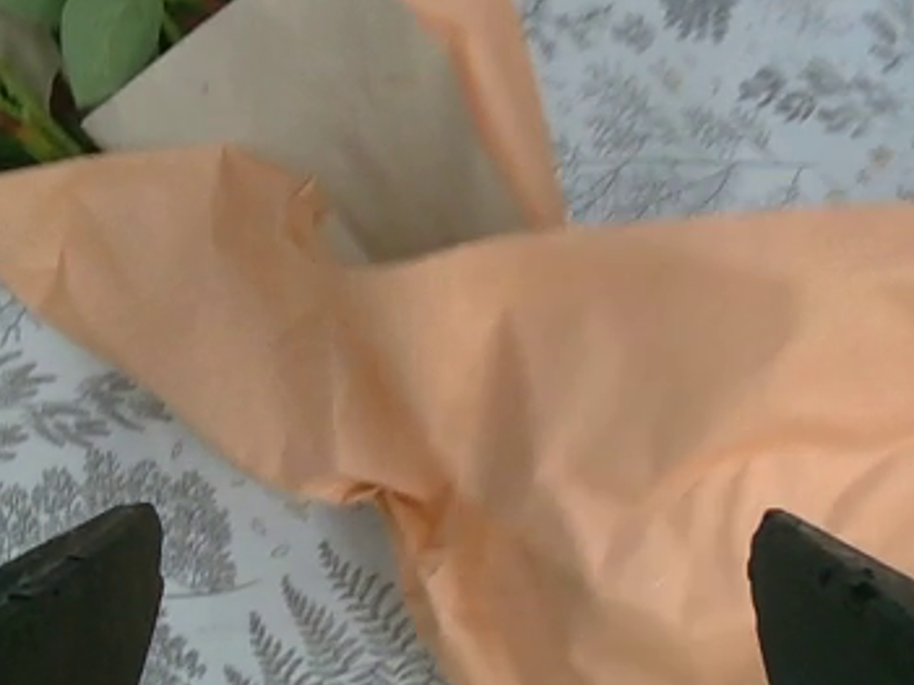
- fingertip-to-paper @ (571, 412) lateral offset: right 0.027 m
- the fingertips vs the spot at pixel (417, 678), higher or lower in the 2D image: higher
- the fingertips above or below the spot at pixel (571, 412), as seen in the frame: below
